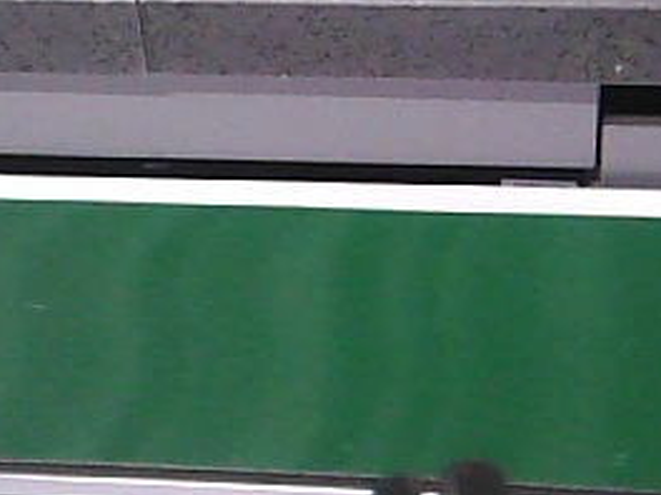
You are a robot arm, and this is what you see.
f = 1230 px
1. Say whether point (221, 378) sits closer to the lens than point (224, 1) does.
yep
2. What is the direct line distance between point (537, 191) and point (567, 313)? [cm]
approximately 24.4 cm
3. What's the length of the vector from point (597, 176) to point (589, 231)? [cm]
approximately 20.7 cm
4. how far apart point (221, 378) and point (224, 1)
[cm]
approximately 28.4 cm
5. Camera-wise, point (589, 231) or point (597, 176), which is closer?
point (589, 231)
6. Work out which of point (537, 191) and point (194, 391) is closer to the camera.
point (194, 391)
7. Please tell me the depth of point (567, 313) as seen from the camera. [cm]
approximately 36.6 cm
